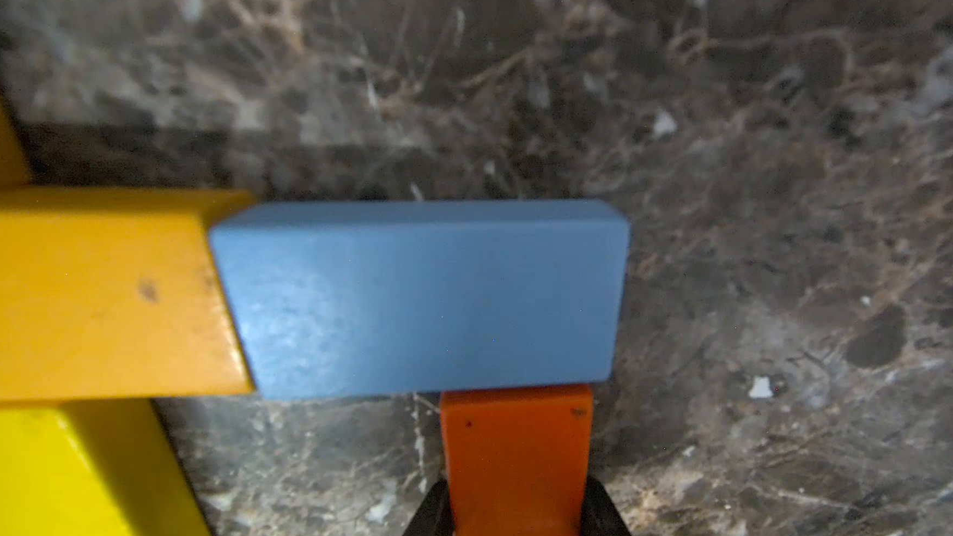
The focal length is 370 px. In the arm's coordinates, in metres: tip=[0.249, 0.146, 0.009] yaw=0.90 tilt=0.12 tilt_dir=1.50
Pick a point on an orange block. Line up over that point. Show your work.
Orange block: at (518, 458)
Spot straight below the gripper: (514, 490)
Gap right in the picture ≈ 0.000 m
Gap up in the picture ≈ 0.021 m
Picture right, in the arm's axes = (cos(yaw), sin(yaw)) = (cos(0.90), sin(0.90)) = (0.622, 0.783)
Picture up, in the arm's axes = (-sin(yaw), cos(yaw)) = (-0.783, 0.622)
Move = gap right * picture right + gap up * picture up = 0.000 * (0.622, 0.783) + 0.021 * (-0.783, 0.622) = (-0.016, 0.013) m
Target = tip + move = (0.249, 0.146) + (-0.016, 0.013) = (0.233, 0.159) m
Distance to move = sqrt((-0.016)^2 + 0.013^2) = 0.021 m
Already lined up (within 0.02 m)? 0.021 >= 0.02, so no
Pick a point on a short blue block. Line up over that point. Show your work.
Short blue block: at (418, 301)
Spot straight below the gripper: (514, 490)
Gap right in the picture ≈ -0.017 m
Gap up in the picture ≈ 0.058 m
Picture right, in the arm's axes = (cos(yaw), sin(yaw)) = (cos(0.90), sin(0.90)) = (0.622, 0.783)
Picture up, in the arm's axes = (-sin(yaw), cos(yaw)) = (-0.783, 0.622)
Move = gap right * picture right + gap up * picture up = -0.017 * (0.622, 0.783) + 0.058 * (-0.783, 0.622) = (-0.056, 0.023) m
Target = tip + move = (0.249, 0.146) + (-0.056, 0.023) = (0.193, 0.169) m
Distance to move = sqrt((-0.056)^2 + 0.023^2) = 0.061 m
Already lined up (within 0.02 m)? 0.061 >= 0.02, so no
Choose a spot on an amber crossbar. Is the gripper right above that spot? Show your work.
Amber crossbar: at (108, 296)
Spot straight below the gripper: (514, 490)
Gap right in the picture ≈ -0.060 m
Gap up in the picture ≈ 0.061 m
Picture right, in the arm's axes = (cos(yaw), sin(yaw)) = (cos(0.90), sin(0.90)) = (0.622, 0.783)
Picture up, in the arm's axes = (-sin(yaw), cos(yaw)) = (-0.783, 0.622)
Move = gap right * picture right + gap up * picture up = -0.060 * (0.622, 0.783) + 0.061 * (-0.783, 0.622) = (-0.085, -0.009) m
Target = tip + move = (0.249, 0.146) + (-0.085, -0.009) = (0.164, 0.137) m
Distance to move = sqrt((-0.085)^2 + (-0.009)^2) = 0.085 m
Lined up (within 0.02 m)? 0.085 >= 0.02, so no
